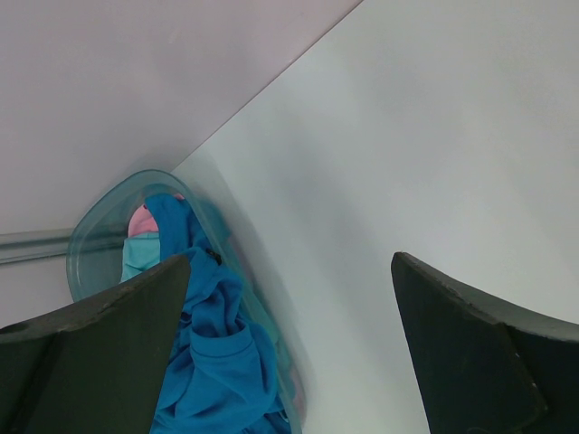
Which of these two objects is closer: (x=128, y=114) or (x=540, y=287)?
(x=540, y=287)

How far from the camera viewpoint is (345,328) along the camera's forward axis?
36.7 centimetres

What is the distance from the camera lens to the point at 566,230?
27.3cm

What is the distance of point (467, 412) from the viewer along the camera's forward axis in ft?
0.28

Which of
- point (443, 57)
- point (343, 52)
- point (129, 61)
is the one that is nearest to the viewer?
point (129, 61)

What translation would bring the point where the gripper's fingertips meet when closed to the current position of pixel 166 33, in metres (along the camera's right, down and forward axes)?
(-0.091, -0.155, 0.108)

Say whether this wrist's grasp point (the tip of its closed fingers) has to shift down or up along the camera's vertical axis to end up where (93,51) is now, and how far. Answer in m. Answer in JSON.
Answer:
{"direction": "up", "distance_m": 0.134}

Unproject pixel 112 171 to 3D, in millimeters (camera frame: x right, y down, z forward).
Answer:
(-201, -54, 393)

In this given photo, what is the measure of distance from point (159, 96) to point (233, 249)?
19.0 centimetres

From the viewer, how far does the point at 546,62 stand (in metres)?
0.27

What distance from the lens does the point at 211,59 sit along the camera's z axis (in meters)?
0.31

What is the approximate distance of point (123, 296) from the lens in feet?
0.32

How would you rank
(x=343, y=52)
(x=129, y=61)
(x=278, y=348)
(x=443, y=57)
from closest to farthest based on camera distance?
1. (x=129, y=61)
2. (x=443, y=57)
3. (x=343, y=52)
4. (x=278, y=348)

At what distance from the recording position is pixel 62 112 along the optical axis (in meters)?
0.28

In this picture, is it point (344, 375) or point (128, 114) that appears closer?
point (128, 114)

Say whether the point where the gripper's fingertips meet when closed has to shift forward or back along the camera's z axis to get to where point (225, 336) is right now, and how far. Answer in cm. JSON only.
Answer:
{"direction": "forward", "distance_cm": 13.1}

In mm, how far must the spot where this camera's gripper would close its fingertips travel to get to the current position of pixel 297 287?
248

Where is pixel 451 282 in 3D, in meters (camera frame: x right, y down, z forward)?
(0.049, 0.019, 0.107)

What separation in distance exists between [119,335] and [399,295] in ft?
0.33

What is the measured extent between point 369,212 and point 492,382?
0.907 ft

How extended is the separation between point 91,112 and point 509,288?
38.1 centimetres

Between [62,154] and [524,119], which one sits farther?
[62,154]

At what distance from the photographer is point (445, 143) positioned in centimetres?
31.0

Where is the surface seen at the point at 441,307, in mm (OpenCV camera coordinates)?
(43, 25, 101)

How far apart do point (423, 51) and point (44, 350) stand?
345 mm

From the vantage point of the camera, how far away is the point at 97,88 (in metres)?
0.27

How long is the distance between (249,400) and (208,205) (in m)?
0.22
